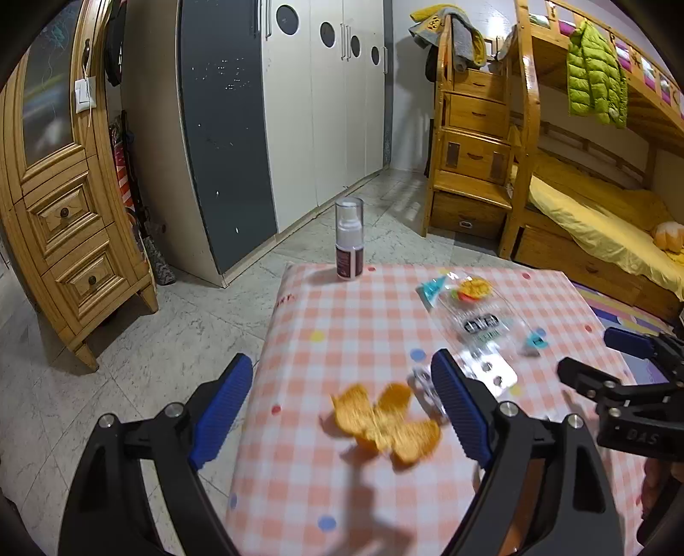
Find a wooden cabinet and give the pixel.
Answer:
[56,205]

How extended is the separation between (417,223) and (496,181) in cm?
55.0

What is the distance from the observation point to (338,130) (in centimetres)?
139.0

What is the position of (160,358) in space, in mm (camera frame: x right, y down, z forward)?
(-606, 231, 712)

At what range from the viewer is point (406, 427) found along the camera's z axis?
0.561ft

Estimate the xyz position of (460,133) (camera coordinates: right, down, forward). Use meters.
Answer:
(0.668, -0.872, 1.176)

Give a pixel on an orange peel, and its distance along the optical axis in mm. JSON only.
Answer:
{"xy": [385, 421], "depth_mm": 175}

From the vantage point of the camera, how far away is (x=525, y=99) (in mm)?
721

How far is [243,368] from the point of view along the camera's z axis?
4.11 inches

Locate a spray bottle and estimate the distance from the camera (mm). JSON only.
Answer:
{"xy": [349, 238], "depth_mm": 288}

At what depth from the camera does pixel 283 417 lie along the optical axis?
0.610 ft

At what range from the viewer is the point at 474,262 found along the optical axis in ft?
3.66

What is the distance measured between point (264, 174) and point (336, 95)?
0.75 m

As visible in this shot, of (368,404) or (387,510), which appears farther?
(368,404)

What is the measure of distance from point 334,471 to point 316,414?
0.161ft

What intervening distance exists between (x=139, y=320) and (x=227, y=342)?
0.47 meters

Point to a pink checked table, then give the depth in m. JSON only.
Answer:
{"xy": [342, 325], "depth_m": 0.262}

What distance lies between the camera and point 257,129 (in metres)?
0.85

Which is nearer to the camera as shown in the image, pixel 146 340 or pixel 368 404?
pixel 368 404

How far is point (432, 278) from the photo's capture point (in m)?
0.32

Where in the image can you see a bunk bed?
[599, 205]

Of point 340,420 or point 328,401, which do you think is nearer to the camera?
point 340,420
